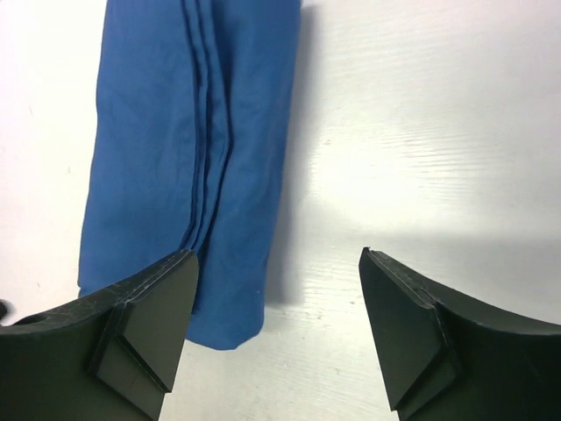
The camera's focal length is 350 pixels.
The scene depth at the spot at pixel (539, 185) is 22.7 cm.
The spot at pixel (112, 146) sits 33.3 cm from the camera.
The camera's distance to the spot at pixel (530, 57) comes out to 22.5 cm.
